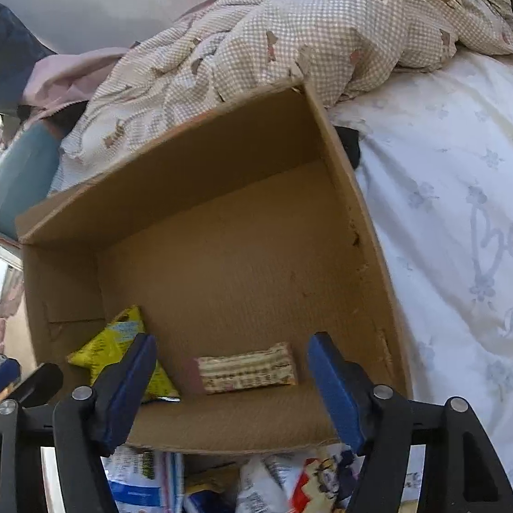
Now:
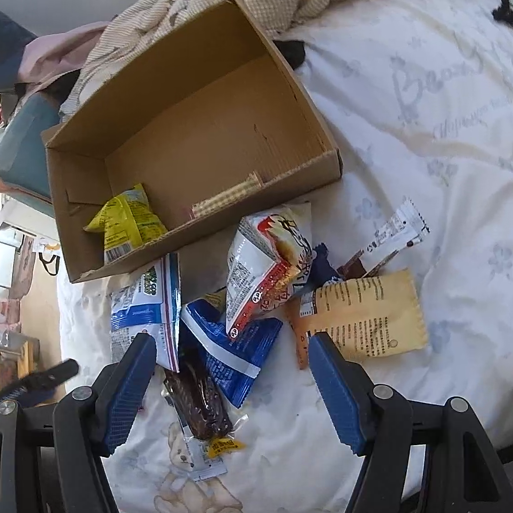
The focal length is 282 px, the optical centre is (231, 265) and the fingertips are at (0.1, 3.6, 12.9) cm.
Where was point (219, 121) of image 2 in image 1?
[245, 252]
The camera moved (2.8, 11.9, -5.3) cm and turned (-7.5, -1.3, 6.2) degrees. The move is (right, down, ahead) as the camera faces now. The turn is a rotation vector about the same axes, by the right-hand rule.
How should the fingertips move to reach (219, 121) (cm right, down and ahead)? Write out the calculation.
In image 1: (245, 252)
Lens distortion: too large to triangulate
Estimated depth ≈ 28.6 cm
Right of the camera ≈ -1.3 cm
Down from the camera ≈ -16.1 cm
From the fingertips = (right, down, depth) - fingertips = (-1.3, -16.1, 28.6) - (0.1, 3.6, 12.9) = (-1.4, -19.7, 15.7) cm
Between the fingers? no
